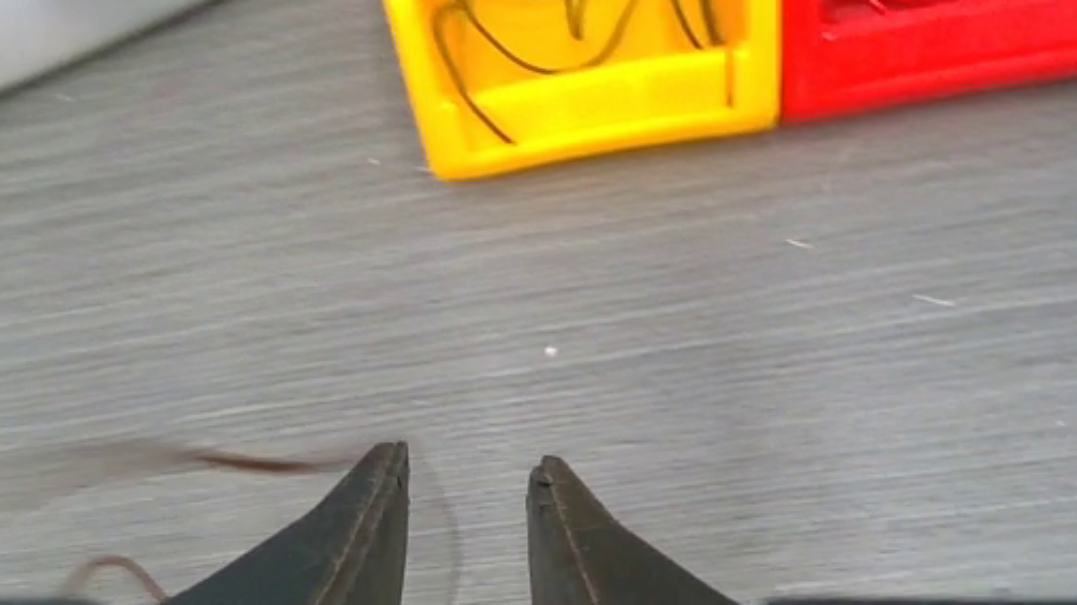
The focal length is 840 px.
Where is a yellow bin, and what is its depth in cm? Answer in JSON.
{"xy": [584, 9], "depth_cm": 33.0}
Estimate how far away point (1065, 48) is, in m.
0.258
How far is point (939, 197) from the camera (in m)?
0.288
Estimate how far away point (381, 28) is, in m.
0.347
